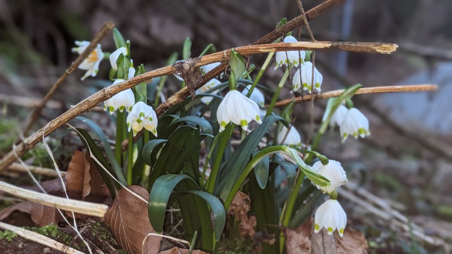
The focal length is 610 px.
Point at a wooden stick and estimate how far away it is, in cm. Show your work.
Location: (360, 92)
Edge pixels: (266, 105), (436, 85)
Span in pixels = sqrt((436 - 266)^2 + (105 - 85)^2) = 171 px
True span ≈ 10.8 cm
Distance = focal length * true span / span in pixels = 610 * 10.8 / 171 = 38.5 cm
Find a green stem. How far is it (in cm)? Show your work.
Location: (130, 158)
Edge pixels: (129, 185), (131, 131)
Span in pixels = sqrt((131 - 129)^2 + (185 - 131)^2) = 54 px
True span ≈ 3.4 cm
Distance = focal length * true span / span in pixels = 610 * 3.4 / 54 = 38.4 cm
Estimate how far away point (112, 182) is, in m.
0.389
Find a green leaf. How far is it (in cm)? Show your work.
Location: (106, 149)
Edge pixels: (82, 116), (126, 184)
Span in pixels = sqrt((126 - 82)^2 + (184 - 116)^2) = 81 px
True span ≈ 5.3 cm
Distance = focal length * true span / span in pixels = 610 * 5.3 / 81 = 39.9 cm
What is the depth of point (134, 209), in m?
0.363
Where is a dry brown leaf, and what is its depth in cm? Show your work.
Location: (181, 251)
Edge pixels: (158, 252), (208, 252)
Span in pixels = 208 - 158 = 50 px
True span ≈ 2.9 cm
Distance = focal length * true span / span in pixels = 610 * 2.9 / 50 = 35.4 cm
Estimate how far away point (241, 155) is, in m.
0.369
